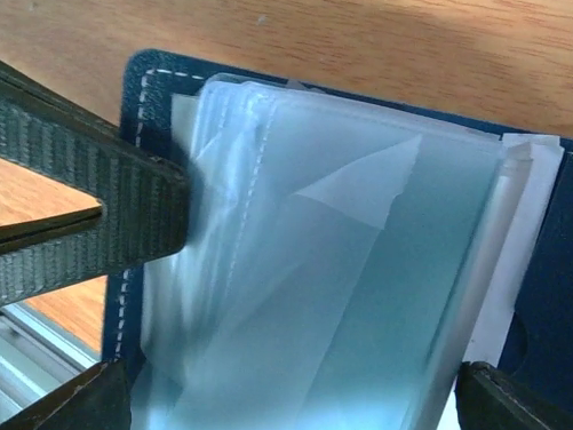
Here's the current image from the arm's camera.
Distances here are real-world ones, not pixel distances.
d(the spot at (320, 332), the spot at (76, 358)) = 172 millimetres.
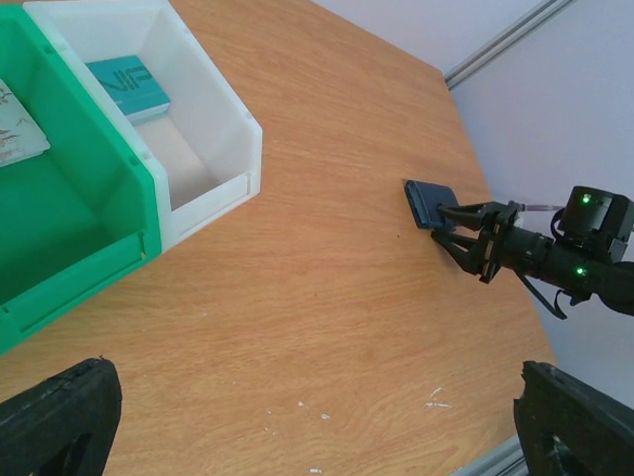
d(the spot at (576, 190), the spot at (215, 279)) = 416 millimetres.
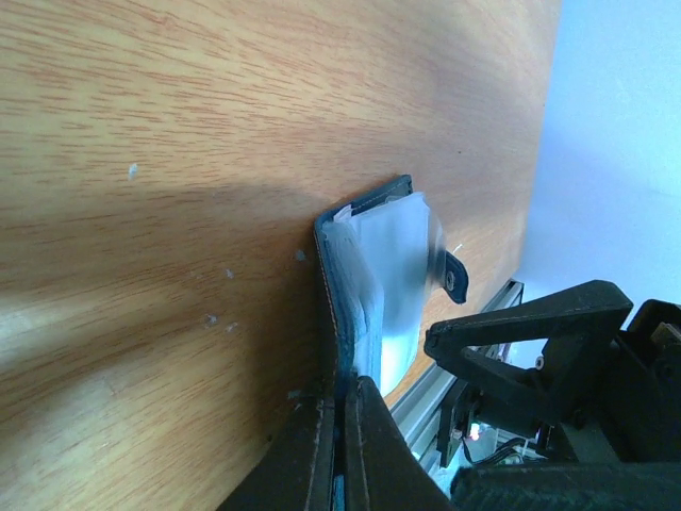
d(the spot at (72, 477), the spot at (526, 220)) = 637 millimetres.
